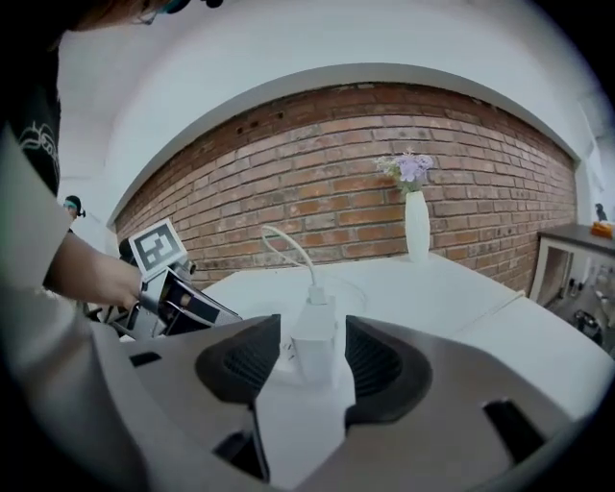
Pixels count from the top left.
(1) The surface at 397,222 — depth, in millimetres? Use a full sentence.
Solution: The estimated depth of the surface at 397,222 from the camera is 475 mm.
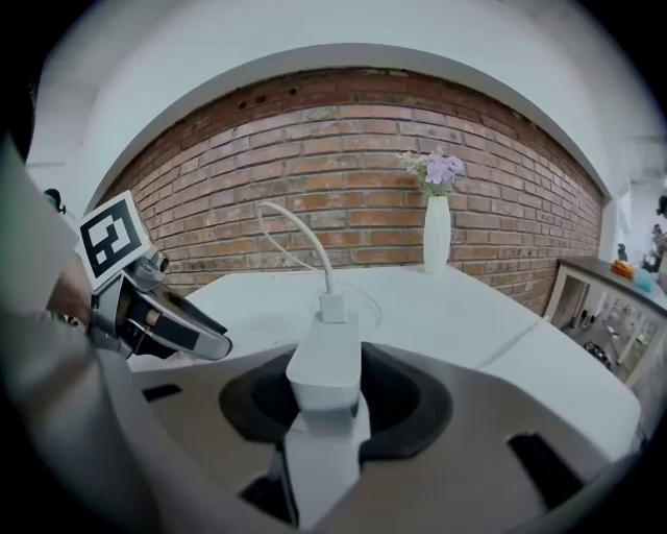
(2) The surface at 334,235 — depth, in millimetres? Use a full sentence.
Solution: The estimated depth of the surface at 334,235 from the camera is 495 mm.
